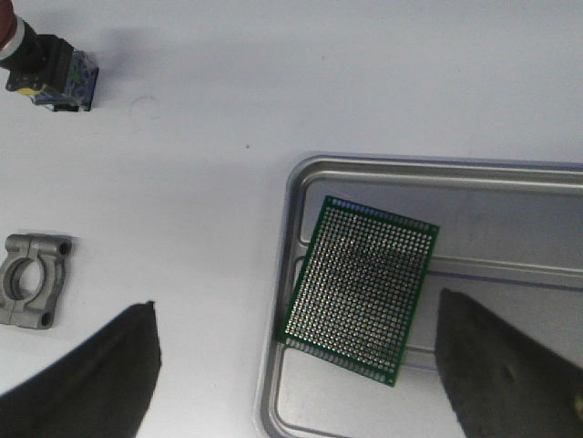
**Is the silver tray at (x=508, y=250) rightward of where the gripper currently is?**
Yes.

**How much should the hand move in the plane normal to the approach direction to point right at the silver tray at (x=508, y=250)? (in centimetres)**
Right 10.0 cm, down 2.0 cm.

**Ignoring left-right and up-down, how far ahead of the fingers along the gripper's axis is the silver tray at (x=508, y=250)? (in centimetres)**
8.9 cm.

